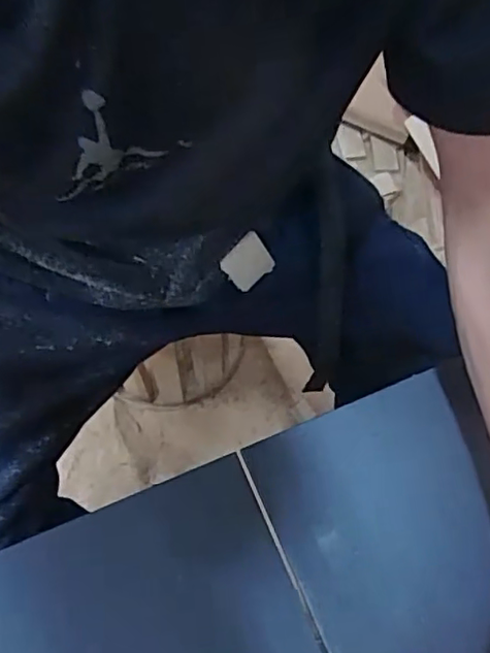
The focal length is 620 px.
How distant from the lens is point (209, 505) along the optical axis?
374 millimetres

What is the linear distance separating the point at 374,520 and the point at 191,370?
760 mm

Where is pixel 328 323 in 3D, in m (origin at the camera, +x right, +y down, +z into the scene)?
(0.080, -0.003, 0.592)

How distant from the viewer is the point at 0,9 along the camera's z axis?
0.21 metres

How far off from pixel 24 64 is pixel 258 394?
932 millimetres

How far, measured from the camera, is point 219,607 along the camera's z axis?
1.177ft

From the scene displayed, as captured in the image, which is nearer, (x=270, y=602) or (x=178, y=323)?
(x=270, y=602)

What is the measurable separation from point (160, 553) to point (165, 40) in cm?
27.4

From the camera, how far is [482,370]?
0.34m

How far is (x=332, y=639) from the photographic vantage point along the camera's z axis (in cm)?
34.7

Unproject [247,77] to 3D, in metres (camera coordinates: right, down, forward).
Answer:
(0.001, -0.107, 0.274)

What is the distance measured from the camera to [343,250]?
1.783ft

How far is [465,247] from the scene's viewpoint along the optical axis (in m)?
0.34

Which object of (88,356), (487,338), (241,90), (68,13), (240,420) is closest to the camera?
(68,13)

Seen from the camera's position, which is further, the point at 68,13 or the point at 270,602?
the point at 270,602

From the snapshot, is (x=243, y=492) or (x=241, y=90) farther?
(x=243, y=492)

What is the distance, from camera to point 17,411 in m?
0.54

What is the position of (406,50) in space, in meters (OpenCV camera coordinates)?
(0.069, -0.118, 0.269)

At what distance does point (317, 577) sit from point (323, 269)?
0.907 feet

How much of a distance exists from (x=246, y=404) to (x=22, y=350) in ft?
2.07

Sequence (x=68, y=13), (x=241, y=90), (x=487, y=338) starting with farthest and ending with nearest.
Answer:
(x=487, y=338)
(x=241, y=90)
(x=68, y=13)

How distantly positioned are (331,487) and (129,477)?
74.9cm

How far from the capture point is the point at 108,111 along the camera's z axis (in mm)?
273
